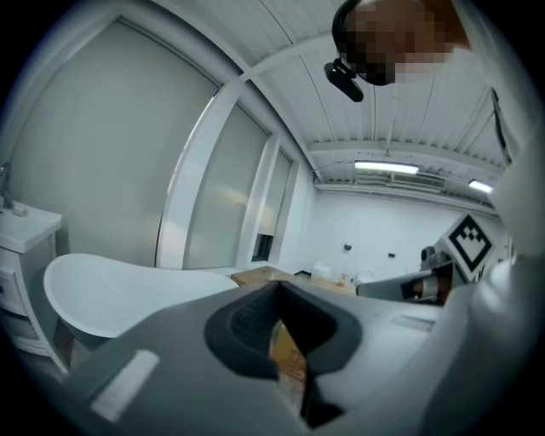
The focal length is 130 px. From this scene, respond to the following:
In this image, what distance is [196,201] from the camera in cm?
125.3

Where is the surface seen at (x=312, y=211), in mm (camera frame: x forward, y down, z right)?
(3999, -191, 1227)

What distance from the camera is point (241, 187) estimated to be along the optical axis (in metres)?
1.775

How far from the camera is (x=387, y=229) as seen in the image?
287.6 centimetres

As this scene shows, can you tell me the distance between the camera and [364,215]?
3281 millimetres

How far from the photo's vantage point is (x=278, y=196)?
263.5 centimetres

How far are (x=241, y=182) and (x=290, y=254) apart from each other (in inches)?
80.60

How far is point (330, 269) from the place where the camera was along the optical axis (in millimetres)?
3107

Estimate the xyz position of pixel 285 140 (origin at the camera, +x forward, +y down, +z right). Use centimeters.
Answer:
(216.0, -144.1, 20.6)

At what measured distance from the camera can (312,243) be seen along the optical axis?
12.600 feet

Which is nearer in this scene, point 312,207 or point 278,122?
point 278,122

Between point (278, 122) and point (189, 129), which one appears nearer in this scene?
point (189, 129)

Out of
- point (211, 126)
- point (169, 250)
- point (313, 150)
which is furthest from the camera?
point (313, 150)

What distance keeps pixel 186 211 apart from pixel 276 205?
1800 millimetres

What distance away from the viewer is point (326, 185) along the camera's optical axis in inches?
143.28

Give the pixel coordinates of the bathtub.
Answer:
(111,294)

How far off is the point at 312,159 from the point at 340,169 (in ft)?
3.316

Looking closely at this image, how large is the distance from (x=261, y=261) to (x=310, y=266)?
192.6cm
